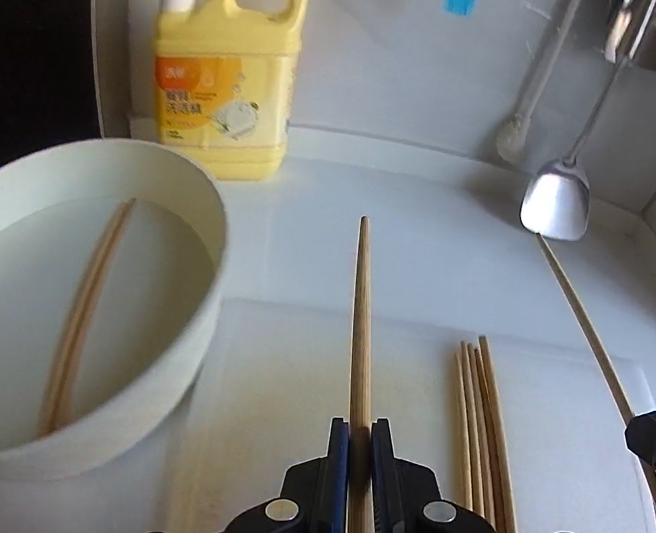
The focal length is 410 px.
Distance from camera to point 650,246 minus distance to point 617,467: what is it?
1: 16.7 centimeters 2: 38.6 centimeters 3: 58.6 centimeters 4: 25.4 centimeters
4
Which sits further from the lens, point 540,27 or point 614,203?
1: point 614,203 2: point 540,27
1
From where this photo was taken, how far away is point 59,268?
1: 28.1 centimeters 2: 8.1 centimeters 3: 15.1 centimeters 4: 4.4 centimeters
1
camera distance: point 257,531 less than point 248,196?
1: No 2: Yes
2
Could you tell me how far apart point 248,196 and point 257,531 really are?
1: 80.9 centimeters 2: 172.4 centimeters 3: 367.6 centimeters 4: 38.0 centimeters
4
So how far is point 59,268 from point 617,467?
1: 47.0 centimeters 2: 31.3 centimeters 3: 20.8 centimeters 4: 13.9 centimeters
1
